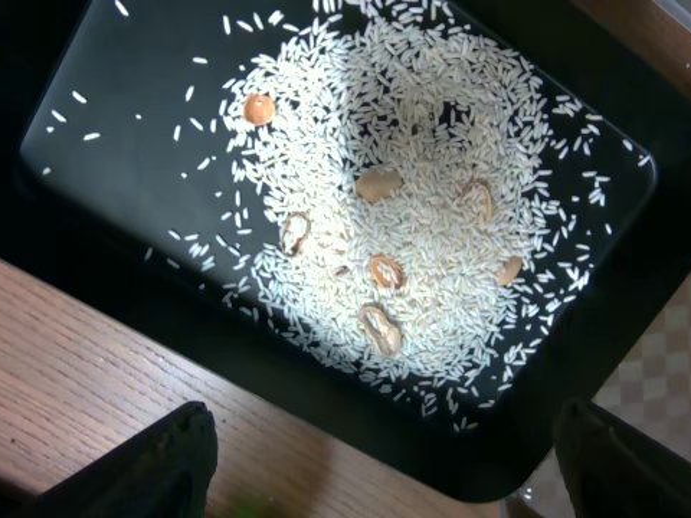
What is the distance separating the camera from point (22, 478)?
0.249 m

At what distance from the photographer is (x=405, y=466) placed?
197mm

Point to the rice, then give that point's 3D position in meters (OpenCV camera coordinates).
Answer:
[415,223], at (0.032, -0.016, 0.208)

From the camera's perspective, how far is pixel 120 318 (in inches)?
7.16

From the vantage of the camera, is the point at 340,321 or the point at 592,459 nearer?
the point at 592,459

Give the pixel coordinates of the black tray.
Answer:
[19,158]

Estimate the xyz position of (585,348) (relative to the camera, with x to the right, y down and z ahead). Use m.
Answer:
(0.110, 0.041, 0.205)

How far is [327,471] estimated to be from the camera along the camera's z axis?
247mm

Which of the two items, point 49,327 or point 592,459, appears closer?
point 592,459

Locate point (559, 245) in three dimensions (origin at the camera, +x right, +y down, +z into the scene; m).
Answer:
(0.101, -0.006, 0.213)

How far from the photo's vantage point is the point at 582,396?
0.636ft

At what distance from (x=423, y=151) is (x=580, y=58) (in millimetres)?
71

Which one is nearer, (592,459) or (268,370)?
(592,459)

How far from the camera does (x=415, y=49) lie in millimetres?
194

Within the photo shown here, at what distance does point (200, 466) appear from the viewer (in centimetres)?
9.2

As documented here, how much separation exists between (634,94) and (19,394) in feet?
1.012

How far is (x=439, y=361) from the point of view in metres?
0.226

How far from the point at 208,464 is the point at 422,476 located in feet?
0.426

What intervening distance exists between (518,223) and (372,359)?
9.5 centimetres
